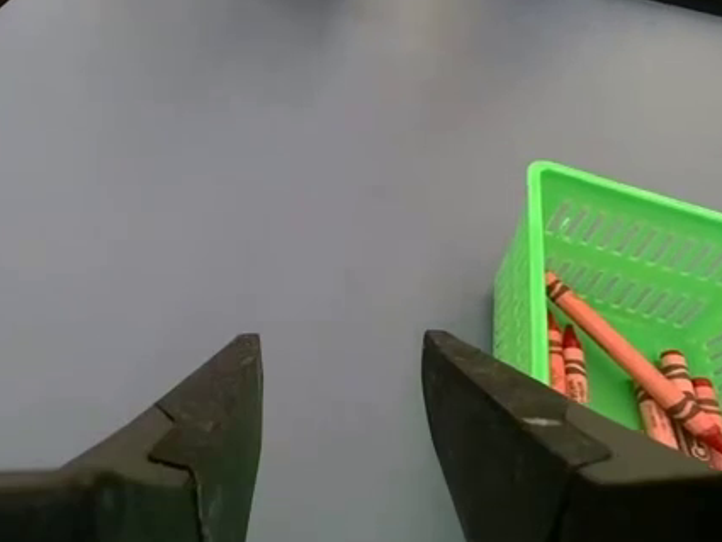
1. To move the orange crayon seen at column 673, row 400 closer to the middle of the picture, which way would it have to go, right or left?
(A) right
(B) left
B
2. What sign is the red crayon seen at column 704, row 386's horizontal offset from centre if rightward counts as positive, positive or negative?
(A) positive
(B) negative
A
3. Which way should the green tray seen at column 707, row 282 be pushed to move it toward the nearest side edge of the photo, right or left?
(A) left
(B) right
B
4. If a printed copy of the photo were rotated by 180 degrees once, where would the orange crayon seen at column 673, row 400 be, left or right?
(A) right
(B) left
B
